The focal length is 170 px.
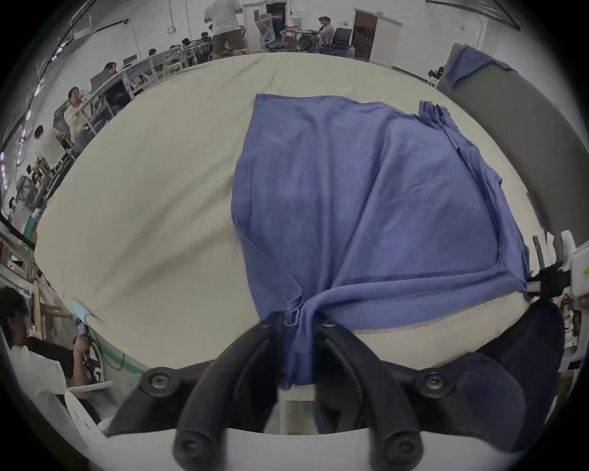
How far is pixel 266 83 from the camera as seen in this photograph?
362 millimetres
